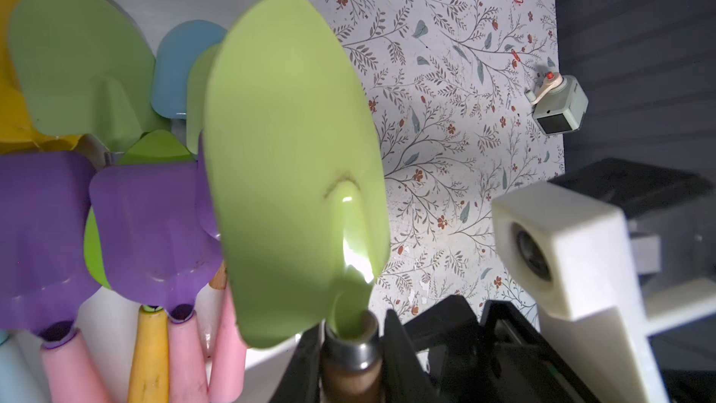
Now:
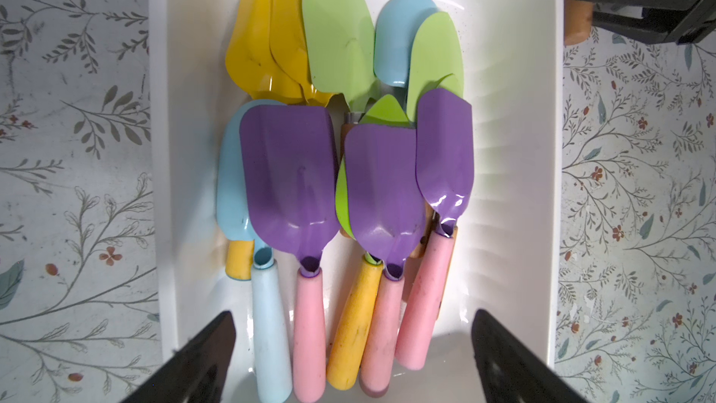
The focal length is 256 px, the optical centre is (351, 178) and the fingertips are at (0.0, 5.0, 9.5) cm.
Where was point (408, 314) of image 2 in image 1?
[216, 350]
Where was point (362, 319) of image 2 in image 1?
[149, 372]
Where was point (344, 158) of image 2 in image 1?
[92, 206]
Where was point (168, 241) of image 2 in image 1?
out of view
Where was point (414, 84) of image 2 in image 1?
[194, 116]
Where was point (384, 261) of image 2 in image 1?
[163, 306]
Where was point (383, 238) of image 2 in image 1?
[152, 284]
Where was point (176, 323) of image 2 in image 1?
out of view
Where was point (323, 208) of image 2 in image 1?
[62, 267]
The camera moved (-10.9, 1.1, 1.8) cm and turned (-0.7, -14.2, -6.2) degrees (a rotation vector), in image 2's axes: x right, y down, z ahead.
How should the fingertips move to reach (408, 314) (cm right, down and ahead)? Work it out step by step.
Match in image 1: (216, 350)
Lens distortion: small
Without the rotation = (216, 350) rotated by (0.7, 14.2, 6.2) degrees = (274, 318)
Parallax in x = 274 - 408 = -134 px
Pixels from centre = 274 - 351 = -77 px
Depth = (focal length * move right - pixels from centre * move ahead) / parallax = (256 * (-10.9) - (-77) * 1.8) / (-134) = (-2790.4 - (-138.6)) / (-134) = -2651.8 / (-134) = 19.8 cm
Right of the camera ~ 4.4 cm
Down from the camera ~ 9.8 cm
From the fingertips = (right, down, depth) - fingertips = (4.4, 9.8, 19.8) - (0.0, 5.0, 9.5) = (4.4, 4.8, 10.3) cm
Would closing now pinch that exact spot? no
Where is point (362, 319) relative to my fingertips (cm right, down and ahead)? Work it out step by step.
Match in image 1: (149, 372)
Lens distortion: small
Without the rotation = (149, 372) rotated by (0.7, 14.2, 6.2) degrees = (222, 323)
Parallax in x = 222 - 362 = -140 px
Pixels from centre = 222 - 351 = -129 px
Depth = (focal length * move right - pixels from centre * move ahead) / parallax = (256 * (-10.9) - (-129) * 1.8) / (-140) = (-2790.4 - (-232.2)) / (-140) = -2558.2 / (-140) = 18.3 cm
Right of the camera ~ 0.8 cm
Down from the camera ~ 9.5 cm
From the fingertips = (right, down, depth) - fingertips = (0.8, 9.5, 18.3) - (0.0, 5.0, 9.5) = (0.8, 4.5, 8.8) cm
Would closing now pinch that exact spot? no
